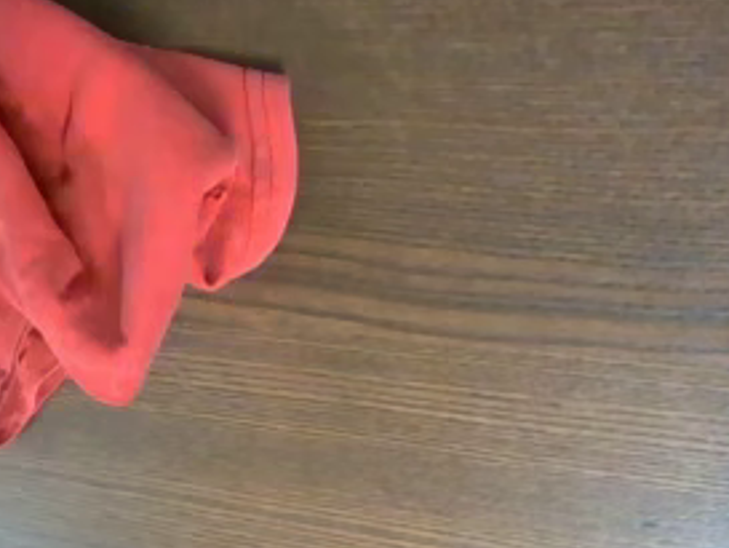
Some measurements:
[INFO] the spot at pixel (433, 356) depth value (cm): 30.1
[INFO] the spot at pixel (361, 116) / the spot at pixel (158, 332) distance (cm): 10.1
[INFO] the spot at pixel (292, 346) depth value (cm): 30.8
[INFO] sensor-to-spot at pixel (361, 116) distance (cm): 30.1
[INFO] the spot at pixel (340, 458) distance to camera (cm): 30.7
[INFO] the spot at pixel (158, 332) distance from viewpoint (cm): 29.4
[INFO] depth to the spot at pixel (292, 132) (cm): 29.6
